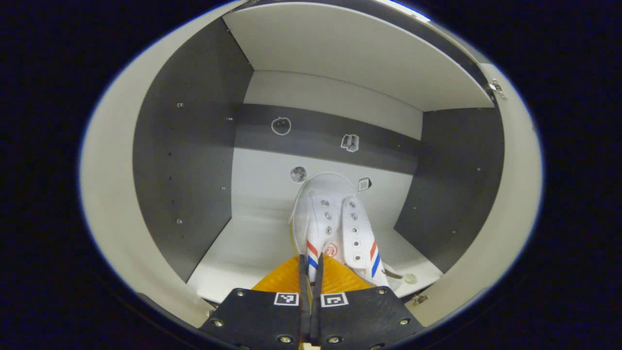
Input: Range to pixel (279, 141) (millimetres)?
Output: 453 mm
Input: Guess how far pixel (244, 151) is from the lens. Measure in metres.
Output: 0.449 m
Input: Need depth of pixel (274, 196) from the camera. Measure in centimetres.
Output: 49.9 cm
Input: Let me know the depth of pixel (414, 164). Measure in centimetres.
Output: 50.8 cm
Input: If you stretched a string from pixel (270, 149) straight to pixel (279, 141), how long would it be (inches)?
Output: 1.6 in
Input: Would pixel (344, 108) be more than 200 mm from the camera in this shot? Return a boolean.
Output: true
